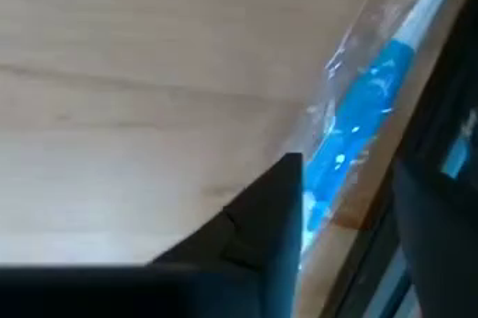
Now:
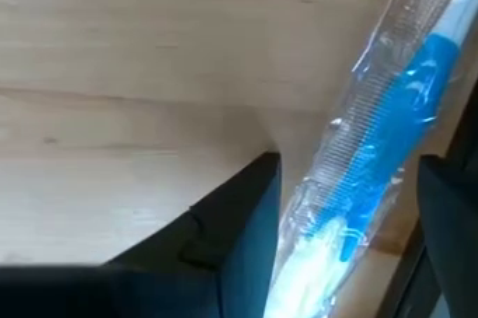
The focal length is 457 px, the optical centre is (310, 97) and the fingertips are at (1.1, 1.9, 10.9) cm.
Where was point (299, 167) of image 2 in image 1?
[273, 148]
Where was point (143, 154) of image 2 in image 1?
[139, 131]
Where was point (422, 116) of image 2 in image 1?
[382, 108]
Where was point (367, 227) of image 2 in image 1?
[331, 202]
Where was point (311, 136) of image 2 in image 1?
[287, 121]
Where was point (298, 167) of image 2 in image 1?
[272, 148]
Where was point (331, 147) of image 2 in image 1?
[305, 132]
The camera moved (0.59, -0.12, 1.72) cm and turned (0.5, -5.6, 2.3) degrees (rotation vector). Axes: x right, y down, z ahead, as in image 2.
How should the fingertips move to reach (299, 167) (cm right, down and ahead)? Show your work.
Match in image 1: (273, 148)
Lens distortion: small
Without the rotation = (273, 148) rotated by (-0.5, 5.6, -2.3) degrees = (320, 152)
Shift in x = 320 − 299 = 21 px
Pixels from centre = 320 − 310 = 10 px
Depth = (focal length × move right − pixels from centre × move ahead) / shift = (457 × 0.59 − 10 × 1.72) / 21 = (269.63 − 17.2) / 21 = 252.43 / 21 = 12.0 cm
Right of the camera = (x − centre x) × depth / focal length = (299 − 310) × 12.0 / 457 = -0.3 cm
Down from the camera = (y − centre y) × depth / focal length = (167 − 97) × 12.0 / 457 = 1.8 cm
From the fingertips = (right, down, depth) − fingertips = (-0.3, 1.8, 12.0) − (1.1, 1.9, 10.9) = (-1.4, -0.1, 1.1) cm
Would closing now pinch that exact spot? maybe
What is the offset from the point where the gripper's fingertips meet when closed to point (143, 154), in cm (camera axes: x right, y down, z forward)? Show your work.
Match in image 1: (139, 131)
Lens distortion: small
Without the rotation = (139, 131) rotated by (-0.5, 5.6, -2.3) degrees = (190, 140)
Shift in x = 190 − 143 = 47 px
Pixels from centre = 190 − 310 = -120 px
Depth = (focal length × move right − pixels from centre × move ahead) / shift = (457 × 0.59 − (-120) × 1.72) / 47 = (269.63 − (-206.4)) / 47 = 476.03 / 47 = 10.1 cm
Right of the camera = (x − centre x) × depth / focal length = (143 − 310) × 10.1 / 457 = -3.7 cm
Down from the camera = (y − centre y) × depth / focal length = (154 − 97) × 10.1 / 457 = 1.3 cm
From the fingertips = (right, down, depth) − fingertips = (-3.7, 1.3, 10.1) − (1.1, 1.9, 10.9) = (-4.8, -0.6, -0.8) cm
Would closing now pinch that exact spot? maybe
